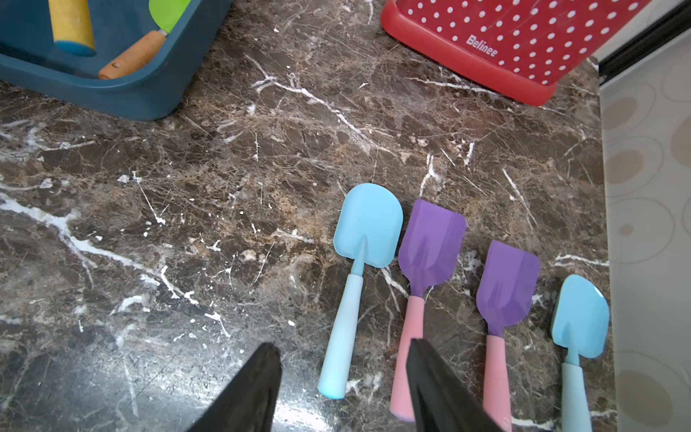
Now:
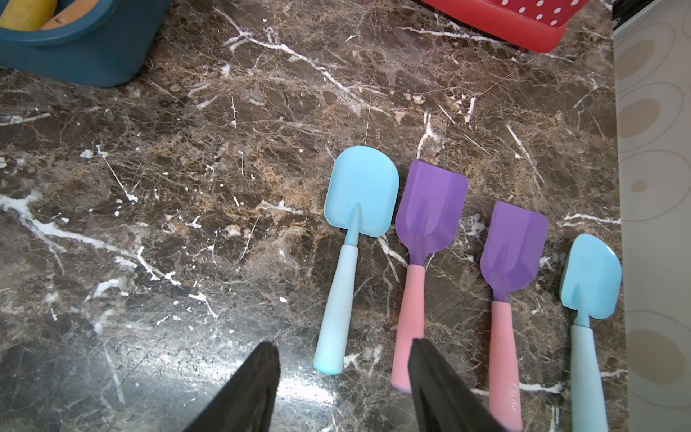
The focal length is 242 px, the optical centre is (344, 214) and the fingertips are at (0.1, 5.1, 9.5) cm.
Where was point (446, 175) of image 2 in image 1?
[446, 213]
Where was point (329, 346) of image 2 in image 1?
[333, 370]
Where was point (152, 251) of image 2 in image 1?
[174, 270]
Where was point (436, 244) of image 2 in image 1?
[436, 278]
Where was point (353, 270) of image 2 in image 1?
[357, 298]
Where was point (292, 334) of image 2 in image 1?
[298, 357]
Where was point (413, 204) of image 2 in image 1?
[415, 238]
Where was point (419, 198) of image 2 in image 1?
[421, 233]
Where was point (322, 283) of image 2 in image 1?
[328, 309]
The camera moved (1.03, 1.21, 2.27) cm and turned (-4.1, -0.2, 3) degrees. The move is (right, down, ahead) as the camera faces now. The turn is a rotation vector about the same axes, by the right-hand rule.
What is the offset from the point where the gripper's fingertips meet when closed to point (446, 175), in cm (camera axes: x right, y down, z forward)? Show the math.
Match in image 1: (446, 213)
Lens distortion: small, but non-square pixels can throw off triangulation
Depth by eye ≈ 26.0 cm
Right of the camera ≈ 11.0 cm
Down from the camera ≈ -4.0 cm
Offset = (right, down, depth) - fingertips = (11.0, -4.0, 26.0) - (0.1, 5.1, 9.5) = (10.9, -9.1, 16.5) cm
Between the fingers? no
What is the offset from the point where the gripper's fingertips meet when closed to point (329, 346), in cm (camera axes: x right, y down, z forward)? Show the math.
Match in image 1: (333, 370)
Lens distortion: small
With the camera's turn undone = (333, 370) rotated by (4.1, 0.2, -3) degrees = (342, 347)
Parallax in x = 342 - 329 = 13 px
Pixels from centre = 342 - 344 = -2 px
Depth = (focal length · move right - pixels from centre · move ahead) / parallax = (242 · 1.03 - (-2) · 2.27) / 13 = (249.26 - (-4.54)) / 13 = 253.8 / 13 = 19.5 cm
Right of the camera ≈ -1.2 cm
Down from the camera ≈ 9.9 cm
Offset = (right, down, depth) - fingertips = (-1.2, 9.9, 19.5) - (0.1, 5.1, 9.5) = (-1.3, 4.8, 10.0) cm
Between the fingers? no
